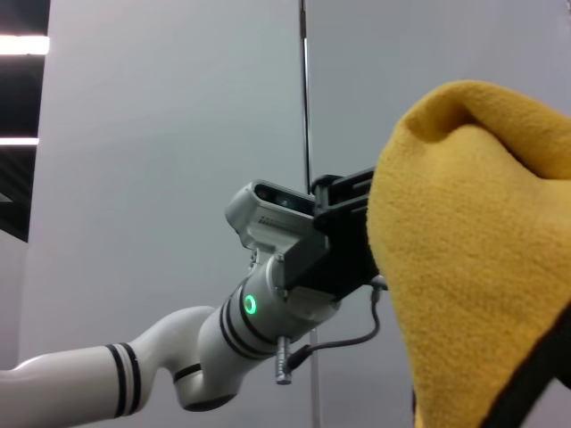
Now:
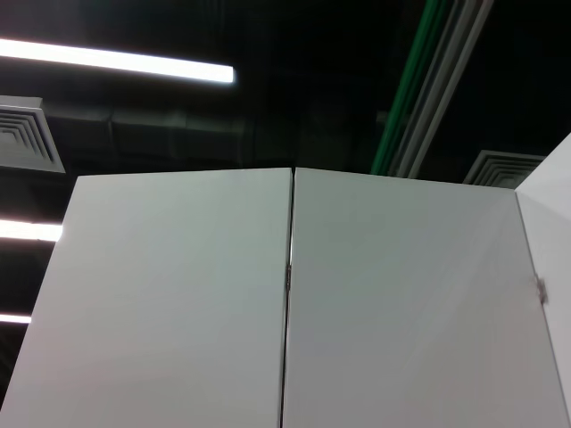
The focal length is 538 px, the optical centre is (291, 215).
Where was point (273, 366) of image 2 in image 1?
[292, 119]
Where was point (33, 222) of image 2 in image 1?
[19, 35]
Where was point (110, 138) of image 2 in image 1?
out of view
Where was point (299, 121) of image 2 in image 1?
out of view
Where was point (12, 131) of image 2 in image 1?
out of view
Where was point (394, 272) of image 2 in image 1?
[413, 14]
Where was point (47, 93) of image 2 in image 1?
out of view
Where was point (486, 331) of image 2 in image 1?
[509, 68]
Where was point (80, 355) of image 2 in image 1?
[98, 122]
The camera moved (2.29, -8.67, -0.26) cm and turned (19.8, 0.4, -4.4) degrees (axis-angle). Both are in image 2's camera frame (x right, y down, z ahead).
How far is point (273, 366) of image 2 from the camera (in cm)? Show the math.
In image 1: (292, 119)
Lens distortion: small
Corrected for the turn = (292, 119) rotated by (-19.8, -0.4, 4.4) degrees = (288, 307)
Parallax in y = 307 - 366 = -59 px
Pixels from centre = 307 - 215 = 92 px
Depth = (focal length * move down - pixels from centre * move ahead) / parallax = (538 * (-8.67) - 92 * (-0.26)) / (-59) = (-4664.46 - (-23.92)) / (-59) = -4640.54 / (-59) = 78.7 cm
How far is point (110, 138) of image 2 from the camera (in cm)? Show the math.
In image 1: out of view, so can't triangulate
Depth ≈ 329.1 cm
